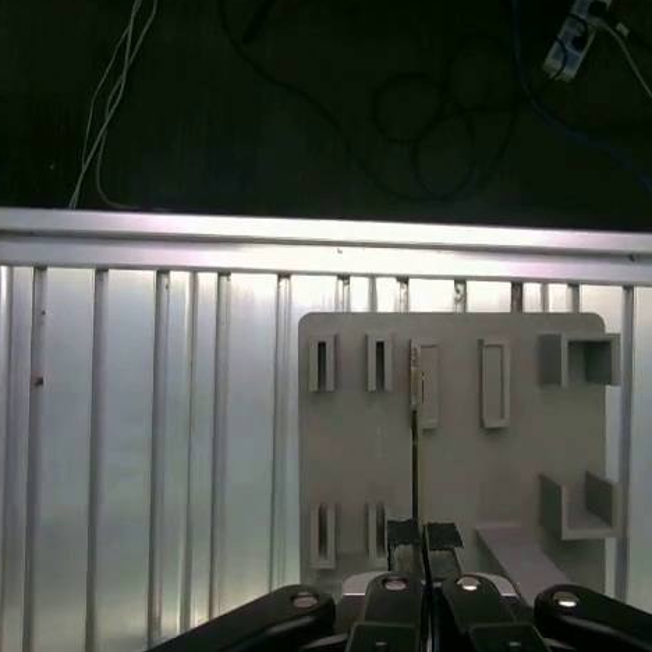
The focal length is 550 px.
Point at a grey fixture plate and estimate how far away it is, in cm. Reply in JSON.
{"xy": [457, 479], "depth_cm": 36.9}
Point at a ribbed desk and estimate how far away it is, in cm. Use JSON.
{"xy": [124, 411], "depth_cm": 36.2}
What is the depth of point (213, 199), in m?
1.172
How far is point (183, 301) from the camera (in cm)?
36.6
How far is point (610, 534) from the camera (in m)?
0.337
